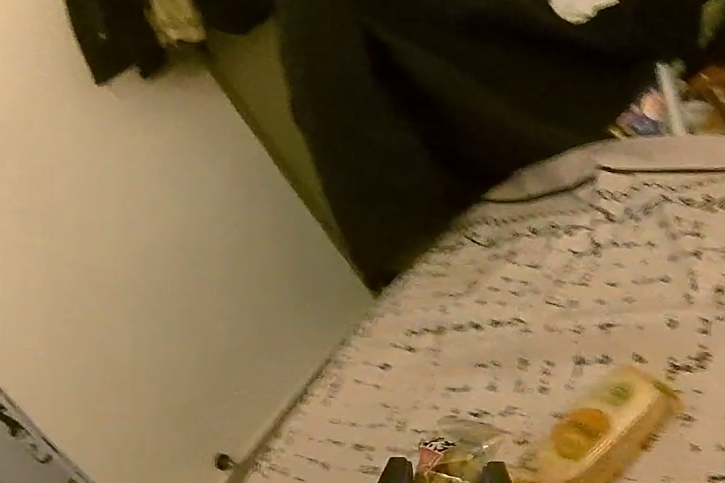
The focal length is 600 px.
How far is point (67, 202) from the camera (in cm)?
113.6
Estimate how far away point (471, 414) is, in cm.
39.3
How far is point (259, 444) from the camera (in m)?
1.434
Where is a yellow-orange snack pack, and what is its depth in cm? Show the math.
Pixel: (597, 442)
Edges: (565, 412), (627, 468)
Span in the image = sqrt((627 - 565)^2 + (468 - 412)^2) = 84 px
True span: about 4.3 cm
Depth = focal length * true span / span in the image = 600 * 4.3 / 84 = 30.7 cm
